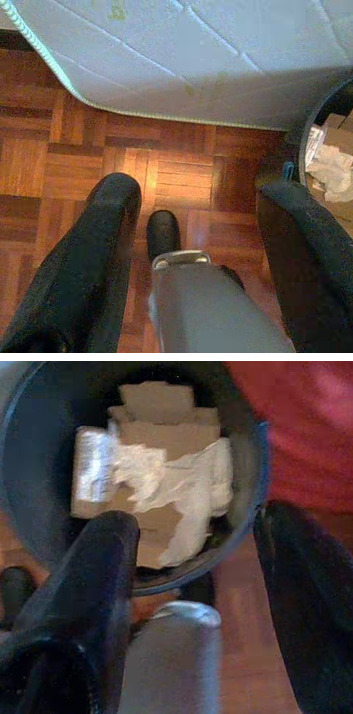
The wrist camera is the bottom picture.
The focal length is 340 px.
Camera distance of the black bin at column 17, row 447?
398mm
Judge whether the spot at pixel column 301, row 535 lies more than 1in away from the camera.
Yes
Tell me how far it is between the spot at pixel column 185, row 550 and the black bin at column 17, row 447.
232mm
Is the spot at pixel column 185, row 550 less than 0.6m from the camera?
Yes
